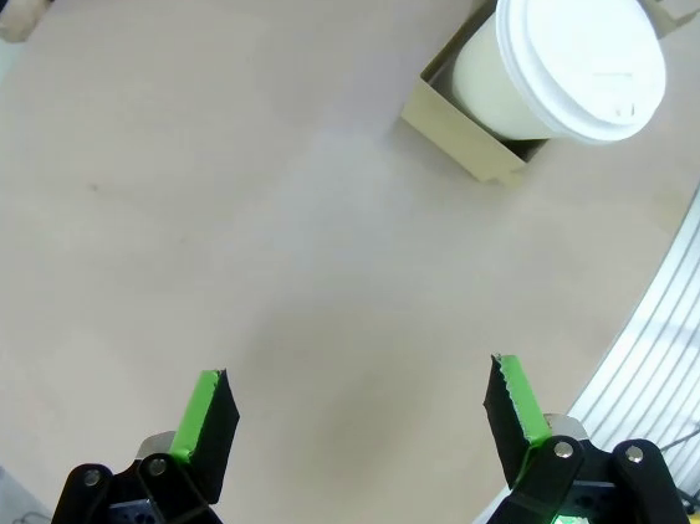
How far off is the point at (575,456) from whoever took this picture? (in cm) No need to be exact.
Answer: 8
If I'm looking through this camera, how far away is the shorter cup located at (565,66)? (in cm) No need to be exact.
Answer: 16
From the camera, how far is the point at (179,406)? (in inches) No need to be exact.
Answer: 13
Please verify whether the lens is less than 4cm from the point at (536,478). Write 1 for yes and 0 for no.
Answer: 0
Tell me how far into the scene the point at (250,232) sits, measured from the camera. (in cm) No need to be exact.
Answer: 34
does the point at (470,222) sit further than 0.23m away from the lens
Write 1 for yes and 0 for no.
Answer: 1
